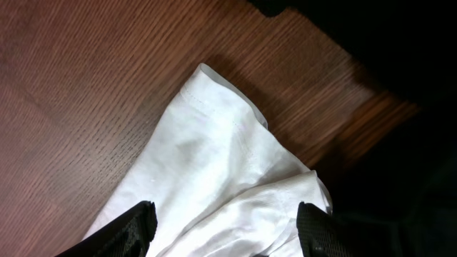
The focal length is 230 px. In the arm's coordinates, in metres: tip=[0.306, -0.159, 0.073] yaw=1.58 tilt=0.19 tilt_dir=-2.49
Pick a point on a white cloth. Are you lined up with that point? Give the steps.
White cloth: pixel (226, 183)
Going straight down, the gripper lands at: (239, 146)
Offset right in the image ~ -0.009 m
Offset up in the image ~ -0.031 m
Image right, in the arm's axes = (cos(yaw), sin(yaw)) = (cos(1.58), sin(1.58)) = (-0.009, 1.000)
Image up, in the arm's axes = (-sin(yaw), cos(yaw)) = (-1.000, -0.009)
Move = offset right * image right + offset up * image up = -0.009 * (-0.009, 1.000) + (-0.031) * (-1.000, -0.009) = (0.031, -0.009) m
Target = tip + move = (0.306, -0.159) + (0.031, -0.009) = (0.337, -0.168) m
Length of the move = sqrt(0.031**2 + (-0.009)**2) = 0.032 m
Lined up (within 0.02 m)? 0.032 >= 0.02, so no
